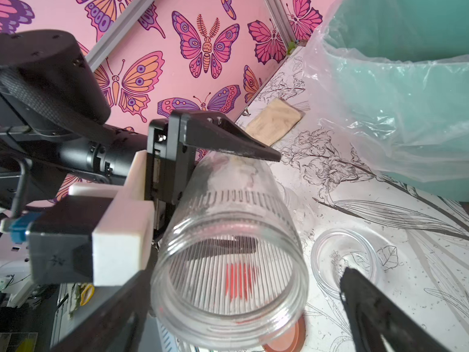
Query: Could you work out how far sideways the hand needs to shift to line up with the brown lid in cm? Leave out the unit. Positive means right.
Result: 7.9
Query: Where is the teal bin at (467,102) relative to my fingertips, in my own frame in cm? Leave out the unit. Positive means right and down and forward.
Result: [16.0, -5.9, 9.2]
Query: How far in front of the end effector tip, along its axis, is the brown lid in cm? Leave out the unit.
Result: 11.8
